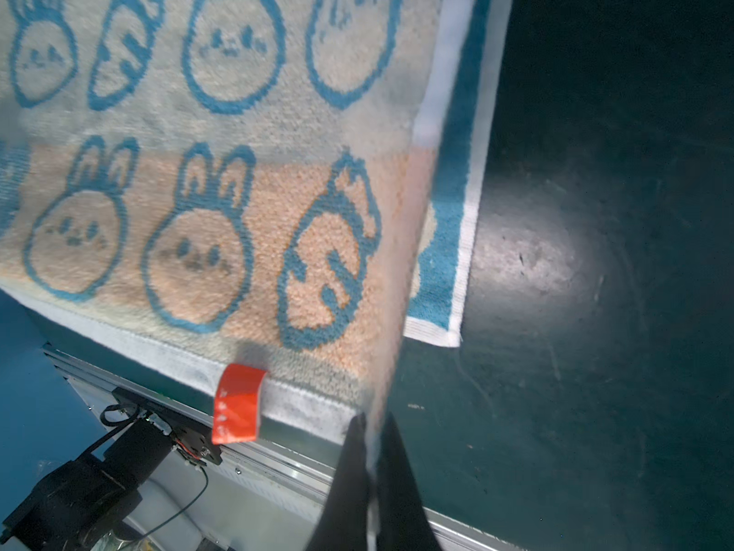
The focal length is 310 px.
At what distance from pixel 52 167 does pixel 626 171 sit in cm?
23.6

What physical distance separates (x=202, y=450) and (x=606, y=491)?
1.388 ft

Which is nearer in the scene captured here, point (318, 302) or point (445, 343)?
point (318, 302)

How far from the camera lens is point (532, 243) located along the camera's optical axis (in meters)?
0.127

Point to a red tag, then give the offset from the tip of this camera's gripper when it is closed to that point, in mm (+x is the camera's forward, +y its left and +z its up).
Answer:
(239, 402), offset (11, 42, 5)

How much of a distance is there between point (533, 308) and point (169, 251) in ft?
0.517

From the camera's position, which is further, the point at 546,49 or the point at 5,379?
the point at 5,379

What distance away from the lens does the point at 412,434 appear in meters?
0.228

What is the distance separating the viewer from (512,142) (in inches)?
4.38

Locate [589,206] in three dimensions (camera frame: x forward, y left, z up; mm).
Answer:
(112, -81, 24)

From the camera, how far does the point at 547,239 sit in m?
0.124

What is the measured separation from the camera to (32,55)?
0.137 metres

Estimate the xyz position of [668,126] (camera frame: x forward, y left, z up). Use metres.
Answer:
(0.093, -0.093, 0.043)

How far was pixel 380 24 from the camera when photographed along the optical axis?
3.57 inches

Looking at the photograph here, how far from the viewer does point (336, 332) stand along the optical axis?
109mm

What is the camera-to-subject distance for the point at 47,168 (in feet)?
0.458

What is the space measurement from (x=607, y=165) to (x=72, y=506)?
52.8 centimetres
